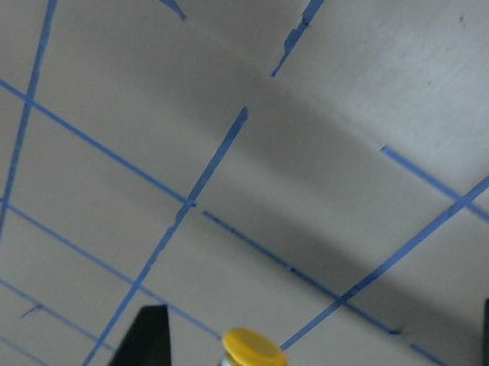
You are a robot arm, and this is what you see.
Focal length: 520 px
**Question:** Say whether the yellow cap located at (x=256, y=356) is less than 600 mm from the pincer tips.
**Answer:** yes

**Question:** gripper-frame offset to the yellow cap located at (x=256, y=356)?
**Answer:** left: 33 mm, down: 132 mm, forward: 204 mm

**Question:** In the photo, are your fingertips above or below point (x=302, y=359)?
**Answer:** above

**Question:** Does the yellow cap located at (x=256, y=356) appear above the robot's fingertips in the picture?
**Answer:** no

